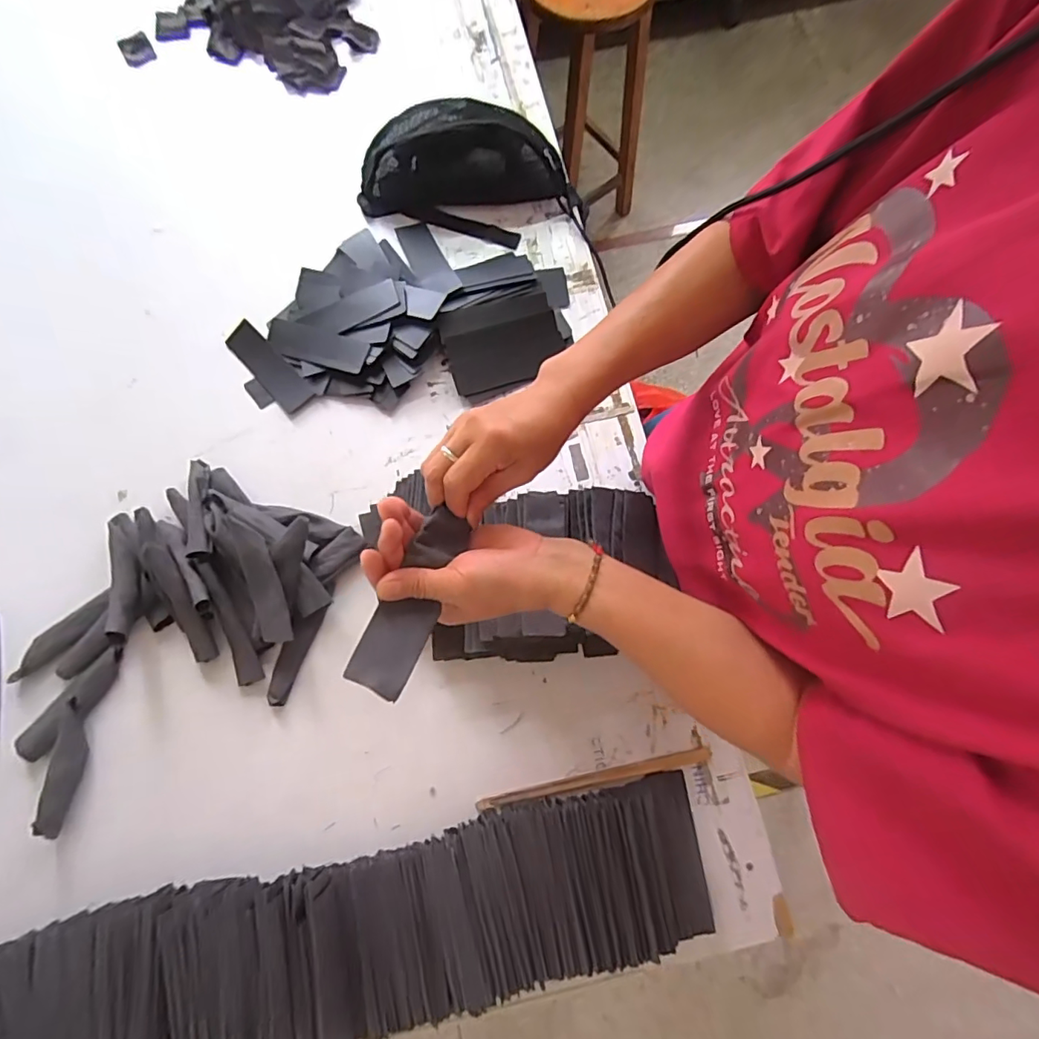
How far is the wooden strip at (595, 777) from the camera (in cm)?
60.2
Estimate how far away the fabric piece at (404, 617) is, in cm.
38.1
